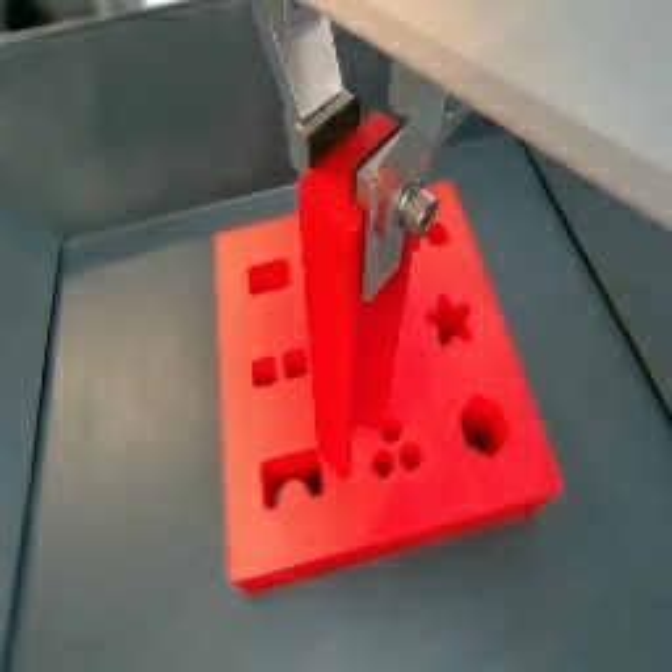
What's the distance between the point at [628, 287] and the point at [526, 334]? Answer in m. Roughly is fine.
approximately 0.09 meters
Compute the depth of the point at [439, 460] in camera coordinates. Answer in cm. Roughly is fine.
approximately 29 centimeters
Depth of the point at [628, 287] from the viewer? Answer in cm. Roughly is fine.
approximately 37 centimeters
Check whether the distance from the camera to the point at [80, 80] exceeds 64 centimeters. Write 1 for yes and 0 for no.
0
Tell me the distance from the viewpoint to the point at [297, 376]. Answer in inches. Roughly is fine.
approximately 13 inches
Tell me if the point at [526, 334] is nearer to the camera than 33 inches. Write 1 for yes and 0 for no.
1
